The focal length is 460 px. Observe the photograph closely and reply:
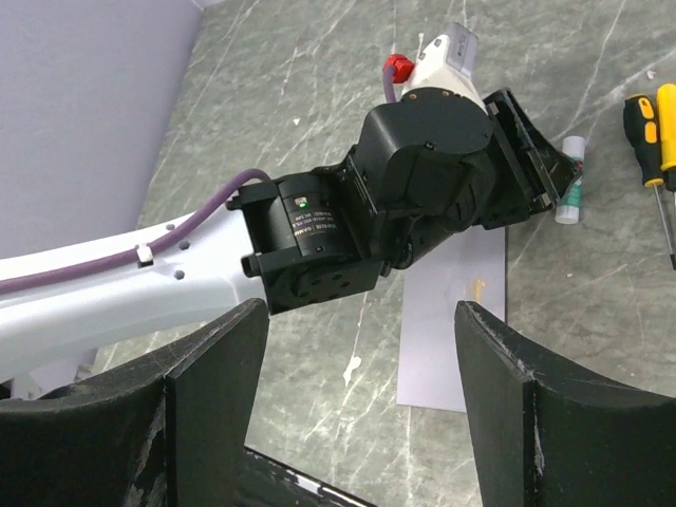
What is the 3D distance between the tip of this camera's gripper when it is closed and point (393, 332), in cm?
34.8

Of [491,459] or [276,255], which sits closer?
[491,459]

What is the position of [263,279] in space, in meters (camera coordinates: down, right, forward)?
(0.015, -0.042, 0.265)

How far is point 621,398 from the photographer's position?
6.0 cm

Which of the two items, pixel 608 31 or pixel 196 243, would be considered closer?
pixel 196 243

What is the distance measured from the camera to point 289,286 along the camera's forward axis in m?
0.277

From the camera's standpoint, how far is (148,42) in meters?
0.854

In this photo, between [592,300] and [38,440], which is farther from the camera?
[592,300]

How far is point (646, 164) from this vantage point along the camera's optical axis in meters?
0.370

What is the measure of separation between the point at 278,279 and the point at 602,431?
227 millimetres

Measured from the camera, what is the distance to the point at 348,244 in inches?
11.02

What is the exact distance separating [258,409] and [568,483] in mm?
545

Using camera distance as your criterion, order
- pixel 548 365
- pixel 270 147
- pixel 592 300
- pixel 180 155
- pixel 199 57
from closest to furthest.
pixel 548 365 → pixel 592 300 → pixel 270 147 → pixel 180 155 → pixel 199 57

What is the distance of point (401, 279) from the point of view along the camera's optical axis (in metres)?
0.498

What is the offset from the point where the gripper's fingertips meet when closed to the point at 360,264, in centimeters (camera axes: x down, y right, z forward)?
(-1.1, 0.7, 13.3)

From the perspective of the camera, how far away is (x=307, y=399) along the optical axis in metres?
0.528

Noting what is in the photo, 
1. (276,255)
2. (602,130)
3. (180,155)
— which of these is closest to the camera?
(276,255)

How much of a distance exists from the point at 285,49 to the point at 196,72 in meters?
0.219

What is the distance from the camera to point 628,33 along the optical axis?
1.378 feet

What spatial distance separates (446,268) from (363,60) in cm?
32.6

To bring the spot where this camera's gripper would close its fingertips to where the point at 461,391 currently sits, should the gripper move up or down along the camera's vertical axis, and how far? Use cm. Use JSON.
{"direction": "down", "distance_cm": 11.2}

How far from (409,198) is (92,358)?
73.8 centimetres

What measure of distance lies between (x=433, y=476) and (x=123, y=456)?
415 mm

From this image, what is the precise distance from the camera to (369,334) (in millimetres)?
504

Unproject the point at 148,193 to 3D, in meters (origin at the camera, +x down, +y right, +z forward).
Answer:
(-0.106, -0.333, 0.840)

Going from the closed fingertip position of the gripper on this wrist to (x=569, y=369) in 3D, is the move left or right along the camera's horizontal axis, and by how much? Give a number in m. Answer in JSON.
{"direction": "right", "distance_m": 0.036}

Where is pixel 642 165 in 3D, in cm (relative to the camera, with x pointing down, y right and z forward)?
(-7.7, 26.6, 37.5)
